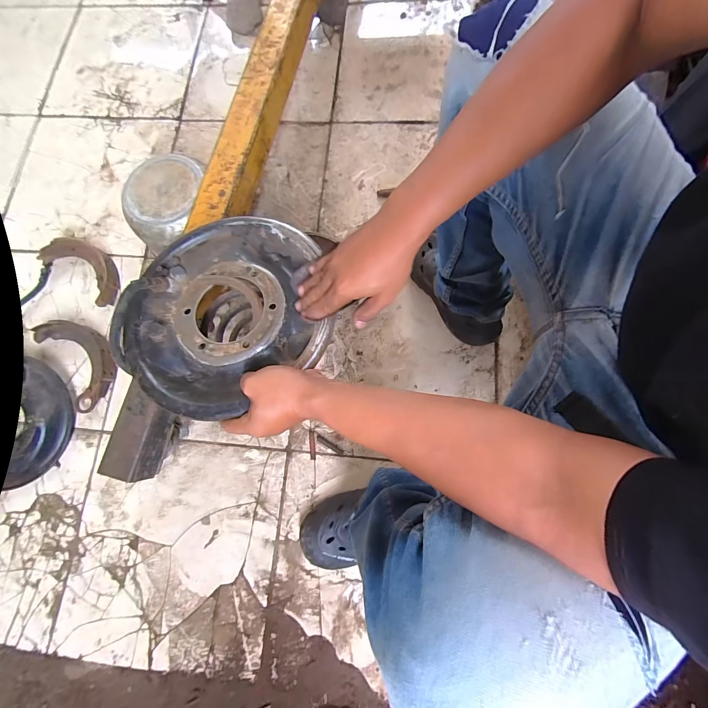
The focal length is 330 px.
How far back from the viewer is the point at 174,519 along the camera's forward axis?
2.134 ft

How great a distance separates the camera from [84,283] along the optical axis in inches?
30.49

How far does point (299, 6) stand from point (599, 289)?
34.54 inches

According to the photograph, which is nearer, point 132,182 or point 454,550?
point 454,550

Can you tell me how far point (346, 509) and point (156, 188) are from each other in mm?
729

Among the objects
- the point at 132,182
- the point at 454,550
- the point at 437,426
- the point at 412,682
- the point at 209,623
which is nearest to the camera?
the point at 412,682

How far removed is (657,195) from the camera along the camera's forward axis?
32.8 centimetres

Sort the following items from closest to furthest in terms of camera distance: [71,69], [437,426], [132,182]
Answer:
[437,426] → [132,182] → [71,69]

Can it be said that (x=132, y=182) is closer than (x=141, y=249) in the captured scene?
Yes

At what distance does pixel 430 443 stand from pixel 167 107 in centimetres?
109.3

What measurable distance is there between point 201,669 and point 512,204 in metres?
0.88

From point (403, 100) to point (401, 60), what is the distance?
112 millimetres

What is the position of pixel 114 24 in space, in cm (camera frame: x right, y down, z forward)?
(-66.6, -91.7, 92.9)

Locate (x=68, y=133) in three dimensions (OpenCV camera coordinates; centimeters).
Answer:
(-73.7, -57.0, 86.4)

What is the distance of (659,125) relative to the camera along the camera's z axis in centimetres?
33.6

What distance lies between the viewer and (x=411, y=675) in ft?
0.64

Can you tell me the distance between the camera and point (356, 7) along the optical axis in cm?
92.8

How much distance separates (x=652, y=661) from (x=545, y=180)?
37.5cm

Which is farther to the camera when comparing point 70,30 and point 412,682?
point 70,30

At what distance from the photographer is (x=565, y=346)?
1.125 feet

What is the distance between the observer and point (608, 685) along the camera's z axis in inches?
7.05

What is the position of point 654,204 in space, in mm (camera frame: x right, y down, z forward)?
(295, -147, 327)

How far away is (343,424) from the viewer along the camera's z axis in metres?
0.30
